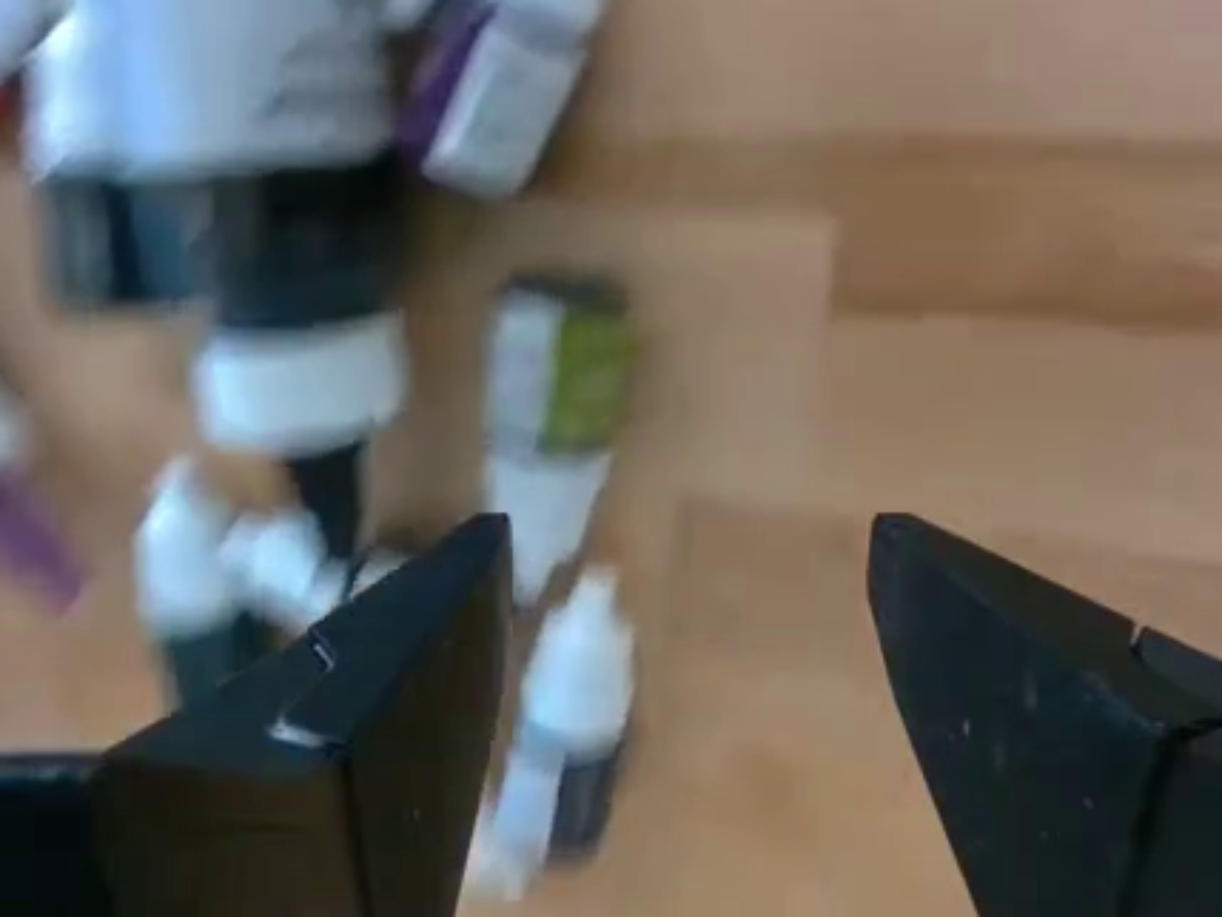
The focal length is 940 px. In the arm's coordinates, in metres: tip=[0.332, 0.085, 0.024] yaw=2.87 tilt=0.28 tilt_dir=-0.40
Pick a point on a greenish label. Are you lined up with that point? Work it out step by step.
Greenish label: pixel (562, 383)
Going straight down, the gripper lands at: (755, 465)
Error right in the image: about -0.026 m
Error up in the image: about 0.015 m
Image right, in the arm's axes = (cos(yaw), sin(yaw)) = (cos(2.87), sin(2.87)) = (-0.963, 0.268)
Image up, in the arm's axes = (-sin(yaw), cos(yaw)) = (-0.268, -0.963)
Move = error right * image right + error up * image up = -0.026 * (-0.963, 0.268) + 0.015 * (-0.268, -0.963) = (0.021, -0.021) m
Goal = tip + move = (0.332, 0.085) + (0.021, -0.021) = (0.353, 0.064) m
Distance to move = sqrt(0.021^2 + (-0.021)^2) = 0.030 m
Lined up (within 0.02 m)? 0.030 >= 0.02, so no
